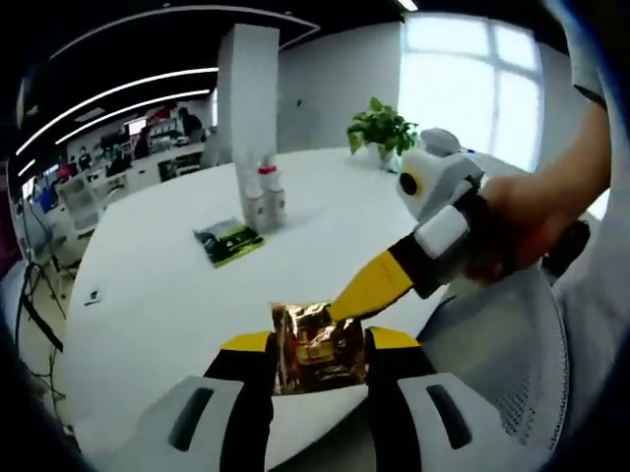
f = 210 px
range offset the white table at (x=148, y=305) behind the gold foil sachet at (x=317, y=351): 133 mm
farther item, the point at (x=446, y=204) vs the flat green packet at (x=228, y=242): the flat green packet at (x=228, y=242)
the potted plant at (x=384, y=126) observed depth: 893 mm
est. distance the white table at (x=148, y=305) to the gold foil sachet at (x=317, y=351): 313 mm
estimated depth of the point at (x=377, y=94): 2097 mm
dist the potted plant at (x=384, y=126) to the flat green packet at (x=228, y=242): 899 mm
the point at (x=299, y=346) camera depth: 113 mm
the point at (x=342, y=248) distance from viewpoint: 400 mm
